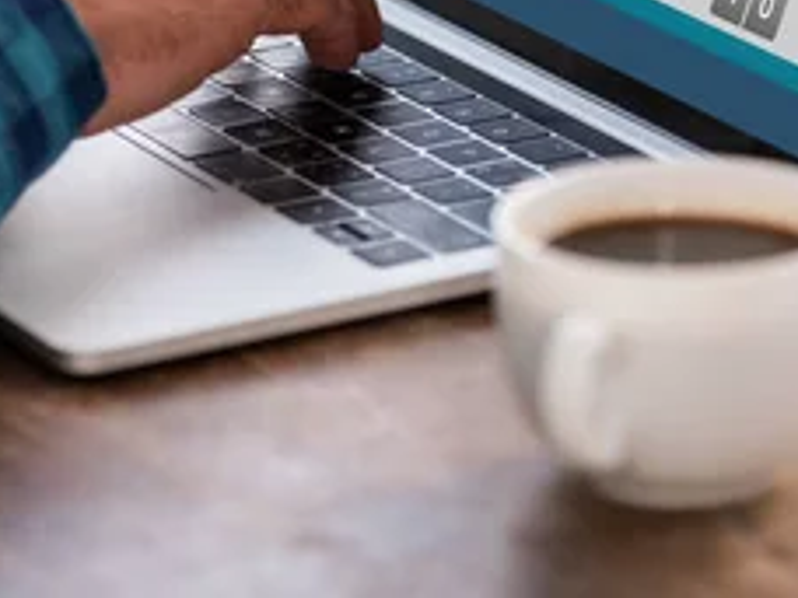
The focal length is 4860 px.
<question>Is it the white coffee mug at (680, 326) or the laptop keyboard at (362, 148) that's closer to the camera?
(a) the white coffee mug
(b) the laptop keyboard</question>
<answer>(a) the white coffee mug</answer>
